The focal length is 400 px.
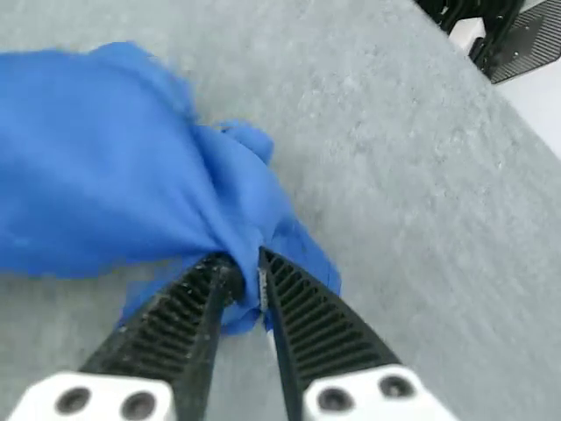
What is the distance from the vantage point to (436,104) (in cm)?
36.4

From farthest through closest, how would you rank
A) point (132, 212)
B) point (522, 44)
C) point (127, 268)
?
point (522, 44) > point (127, 268) > point (132, 212)

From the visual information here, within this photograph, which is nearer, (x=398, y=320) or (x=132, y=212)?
(x=132, y=212)

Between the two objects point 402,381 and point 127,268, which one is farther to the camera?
point 127,268

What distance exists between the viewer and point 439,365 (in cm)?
34.6

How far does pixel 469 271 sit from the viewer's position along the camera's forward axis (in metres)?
0.365

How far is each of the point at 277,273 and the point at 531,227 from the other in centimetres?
36.8

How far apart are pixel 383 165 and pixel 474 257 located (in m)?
0.125

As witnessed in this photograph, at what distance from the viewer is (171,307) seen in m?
0.105

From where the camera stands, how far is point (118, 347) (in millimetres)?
87

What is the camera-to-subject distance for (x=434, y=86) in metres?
0.365

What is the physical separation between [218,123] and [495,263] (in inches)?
11.27

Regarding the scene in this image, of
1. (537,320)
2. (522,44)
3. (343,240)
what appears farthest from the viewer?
(522,44)

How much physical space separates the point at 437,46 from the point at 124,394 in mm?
391

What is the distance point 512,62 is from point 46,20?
3.666ft

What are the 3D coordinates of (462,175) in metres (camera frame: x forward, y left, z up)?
(0.369, -0.173, 0.027)

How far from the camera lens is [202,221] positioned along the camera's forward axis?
0.493 feet

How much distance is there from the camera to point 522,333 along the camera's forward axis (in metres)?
0.380

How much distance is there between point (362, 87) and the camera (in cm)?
34.2

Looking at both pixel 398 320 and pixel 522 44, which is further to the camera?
pixel 522 44

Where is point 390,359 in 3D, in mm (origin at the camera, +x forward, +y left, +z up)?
(86, -25, -33)

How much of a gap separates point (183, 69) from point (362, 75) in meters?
0.151

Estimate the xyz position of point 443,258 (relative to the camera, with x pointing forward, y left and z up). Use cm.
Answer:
(35.7, -15.1, -4.7)
